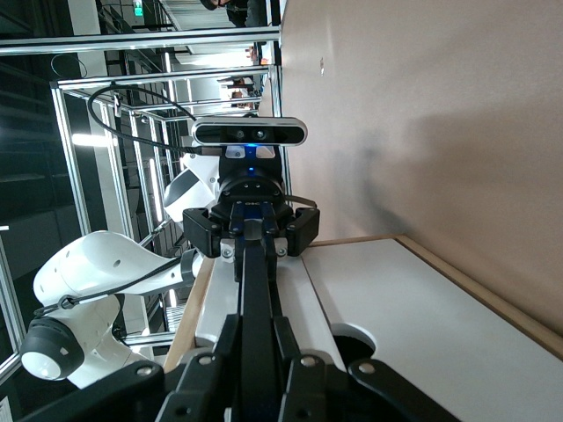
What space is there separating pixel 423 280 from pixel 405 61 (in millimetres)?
205

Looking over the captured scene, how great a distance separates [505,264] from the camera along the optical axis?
20.8 centimetres

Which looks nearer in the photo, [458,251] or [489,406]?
[489,406]

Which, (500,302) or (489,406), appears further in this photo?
(500,302)

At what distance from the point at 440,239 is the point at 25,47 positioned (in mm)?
1450

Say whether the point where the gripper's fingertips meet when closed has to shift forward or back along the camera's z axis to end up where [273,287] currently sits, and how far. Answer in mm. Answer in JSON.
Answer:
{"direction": "forward", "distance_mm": 56}

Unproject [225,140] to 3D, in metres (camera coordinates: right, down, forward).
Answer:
(-0.052, -0.065, 0.307)

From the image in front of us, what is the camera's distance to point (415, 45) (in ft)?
0.96

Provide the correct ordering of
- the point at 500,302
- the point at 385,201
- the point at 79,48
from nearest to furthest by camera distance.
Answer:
the point at 500,302 < the point at 385,201 < the point at 79,48

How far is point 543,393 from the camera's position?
13.9cm

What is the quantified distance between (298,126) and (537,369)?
24.6cm

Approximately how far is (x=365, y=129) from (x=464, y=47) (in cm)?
20.9

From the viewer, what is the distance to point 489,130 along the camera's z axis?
211 mm

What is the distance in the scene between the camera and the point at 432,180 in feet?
0.94

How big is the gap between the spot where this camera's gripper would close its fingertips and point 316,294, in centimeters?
7.1

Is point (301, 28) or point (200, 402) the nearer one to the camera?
point (200, 402)

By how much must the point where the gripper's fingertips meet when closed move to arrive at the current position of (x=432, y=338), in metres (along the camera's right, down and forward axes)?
(0.088, 0.006, 0.011)

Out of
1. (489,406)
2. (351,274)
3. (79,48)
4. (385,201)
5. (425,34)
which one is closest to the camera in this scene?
(489,406)

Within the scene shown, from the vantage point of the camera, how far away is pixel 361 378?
0.11 m

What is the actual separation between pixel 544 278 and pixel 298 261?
15.7 cm

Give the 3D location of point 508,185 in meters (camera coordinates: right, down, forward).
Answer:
(0.133, -0.016, 0.200)

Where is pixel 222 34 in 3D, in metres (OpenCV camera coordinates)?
(-0.222, -0.641, 1.218)

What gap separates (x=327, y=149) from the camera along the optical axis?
0.66m

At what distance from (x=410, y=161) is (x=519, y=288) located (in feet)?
0.51

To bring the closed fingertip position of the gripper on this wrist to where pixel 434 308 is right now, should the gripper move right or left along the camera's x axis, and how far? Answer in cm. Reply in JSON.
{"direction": "right", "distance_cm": 10.0}

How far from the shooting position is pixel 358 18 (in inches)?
16.75

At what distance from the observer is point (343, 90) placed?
51.8 centimetres
